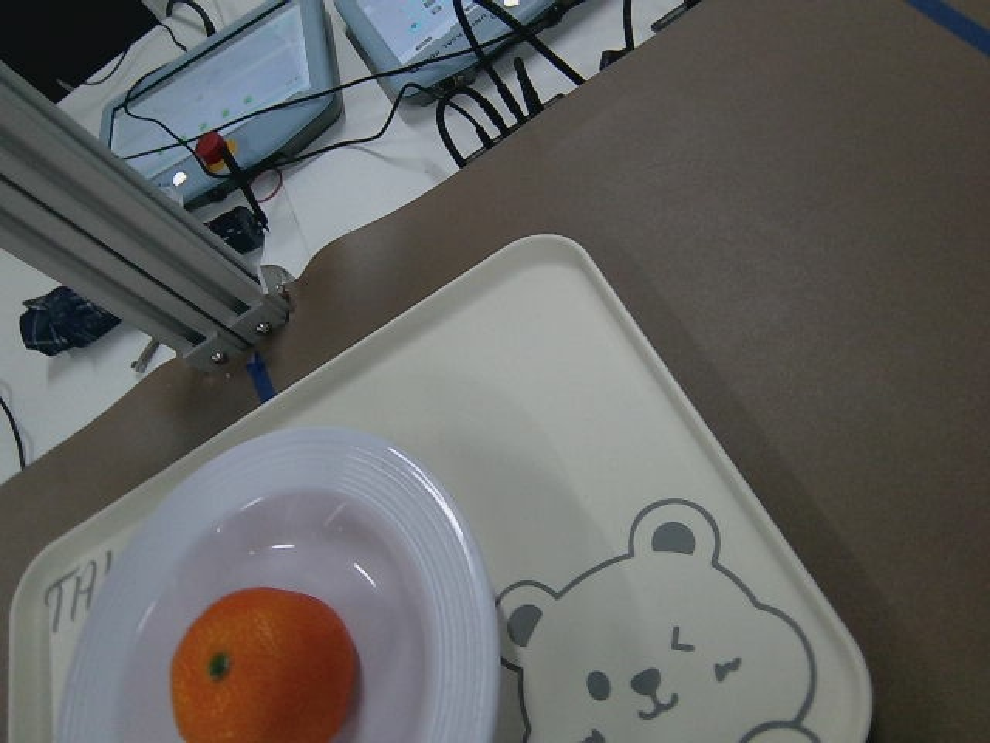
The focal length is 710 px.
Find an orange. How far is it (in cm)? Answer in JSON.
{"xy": [266, 661], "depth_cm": 26.1}
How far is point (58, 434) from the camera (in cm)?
65.1
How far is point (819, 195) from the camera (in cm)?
32.7
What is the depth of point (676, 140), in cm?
37.3
